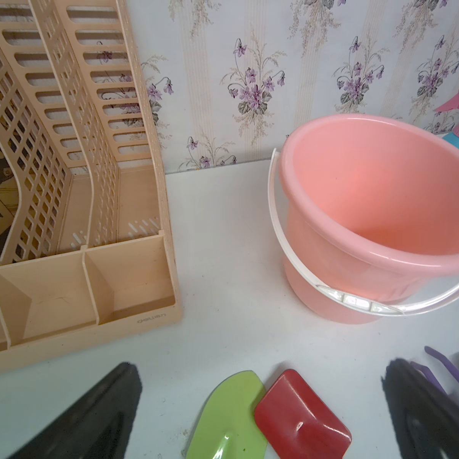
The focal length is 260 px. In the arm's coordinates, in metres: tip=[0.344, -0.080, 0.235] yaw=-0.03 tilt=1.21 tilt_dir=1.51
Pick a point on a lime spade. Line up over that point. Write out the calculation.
Lime spade: pixel (231, 413)
Going straight down, the gripper lands at: (247, 438)
Offset right in the image ≈ -0.018 m
Offset up in the image ≈ 0.019 m
Image right, in the arm's axes = (cos(yaw), sin(yaw)) = (cos(-0.03), sin(-0.03)) = (1.000, -0.030)
Image up, in the arm's axes = (-sin(yaw), cos(yaw)) = (0.030, 1.000)
Move = offset right * image right + offset up * image up = -0.018 * (1.000, -0.030) + 0.019 * (0.030, 1.000) = (-0.017, 0.020) m
New position = tip + move = (0.344, -0.080) + (-0.017, 0.020) = (0.327, -0.060) m
Length of the move = sqrt((-0.017)^2 + 0.020^2) = 0.026 m
Lined up before the move (within 0.02 m)? 0.026 >= 0.02, so no
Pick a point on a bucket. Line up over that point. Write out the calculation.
Bucket: pixel (390, 190)
Going straight down, the gripper lands at: (247, 438)
Offset right in the image ≈ 0.184 m
Offset up in the image ≈ 0.247 m
Image right, in the arm's axes = (cos(yaw), sin(yaw)) = (cos(-0.03), sin(-0.03)) = (1.000, -0.030)
Image up, in the arm's axes = (-sin(yaw), cos(yaw)) = (0.030, 1.000)
Move = offset right * image right + offset up * image up = 0.184 * (1.000, -0.030) + 0.247 * (0.030, 1.000) = (0.191, 0.241) m
New position = tip + move = (0.344, -0.080) + (0.191, 0.241) = (0.535, 0.161) m
Length of the move = sqrt(0.191^2 + 0.241^2) = 0.308 m
Lined up before the move (within 0.02 m)? 0.308 >= 0.02, so no
